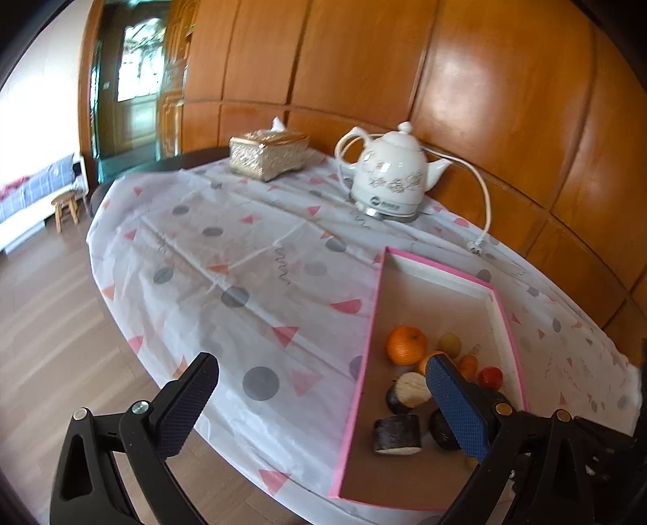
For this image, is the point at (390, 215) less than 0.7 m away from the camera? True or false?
True
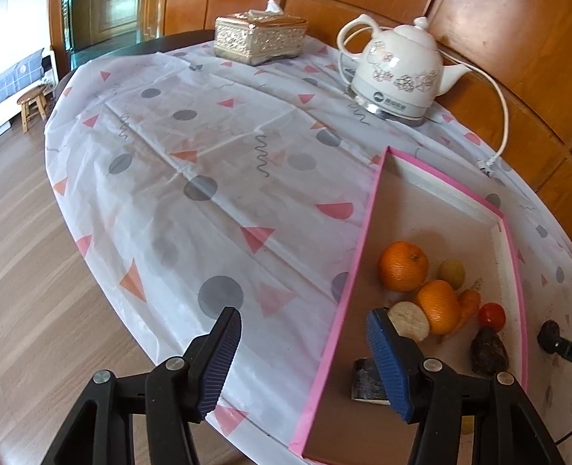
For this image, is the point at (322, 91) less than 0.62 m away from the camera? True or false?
True
